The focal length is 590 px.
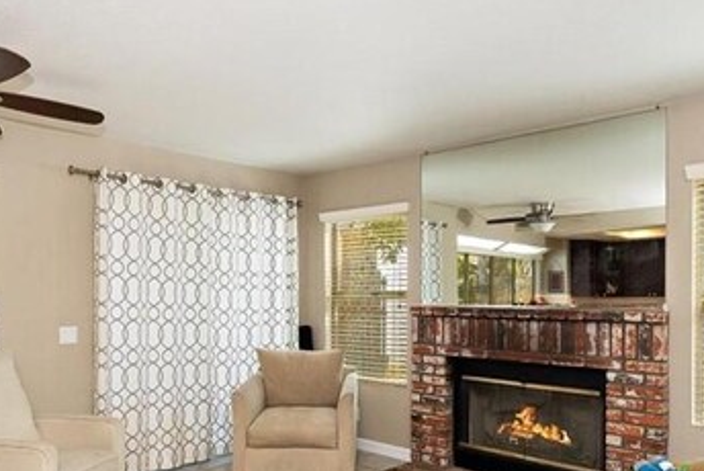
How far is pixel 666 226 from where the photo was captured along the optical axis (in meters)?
3.62

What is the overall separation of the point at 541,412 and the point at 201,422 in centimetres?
257

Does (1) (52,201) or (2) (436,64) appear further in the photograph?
(1) (52,201)

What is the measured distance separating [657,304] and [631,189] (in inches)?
28.3

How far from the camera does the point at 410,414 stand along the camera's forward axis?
15.3 feet

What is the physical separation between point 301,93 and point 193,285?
1897mm

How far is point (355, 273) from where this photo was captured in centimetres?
527

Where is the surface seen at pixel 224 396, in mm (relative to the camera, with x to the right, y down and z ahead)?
(-1062, 1335, 4659)

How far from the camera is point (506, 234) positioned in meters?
4.31

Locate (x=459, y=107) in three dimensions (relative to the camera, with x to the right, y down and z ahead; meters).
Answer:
(0.64, -0.75, 3.70)

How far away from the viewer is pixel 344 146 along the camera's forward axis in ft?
15.0

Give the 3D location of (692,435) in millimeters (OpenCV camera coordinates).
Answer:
(1966, 1169, 3418)

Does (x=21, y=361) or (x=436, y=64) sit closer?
(x=436, y=64)

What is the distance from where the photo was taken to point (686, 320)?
351cm

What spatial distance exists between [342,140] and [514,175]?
1.25 metres

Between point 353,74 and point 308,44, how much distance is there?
0.44 meters

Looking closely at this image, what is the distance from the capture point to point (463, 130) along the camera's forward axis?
13.8ft

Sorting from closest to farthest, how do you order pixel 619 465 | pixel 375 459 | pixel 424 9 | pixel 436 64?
pixel 424 9 → pixel 436 64 → pixel 619 465 → pixel 375 459

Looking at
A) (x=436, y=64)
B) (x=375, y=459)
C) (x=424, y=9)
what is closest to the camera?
(x=424, y=9)

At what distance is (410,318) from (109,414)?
2.41 metres

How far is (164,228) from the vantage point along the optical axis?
4.36m

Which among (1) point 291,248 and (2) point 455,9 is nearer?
(2) point 455,9

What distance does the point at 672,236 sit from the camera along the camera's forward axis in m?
3.59
